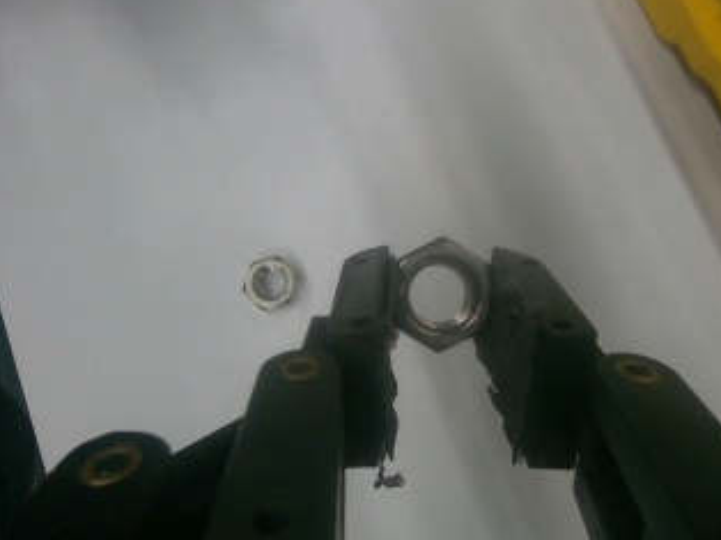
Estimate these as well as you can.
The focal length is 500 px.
Input: Which way must the larger nut @ (439, 329) move to reach the smaller nut @ (269, 276), left or right?
Output: Left.
Input: Does the smaller nut @ (269, 276) have to move farther from or closer to the camera to get to the larger nut @ (439, 329)?
Output: Closer.
Input: width of the smaller nut @ (269, 276) less than 50 millimeters? Answer yes or no.
Output: Yes.
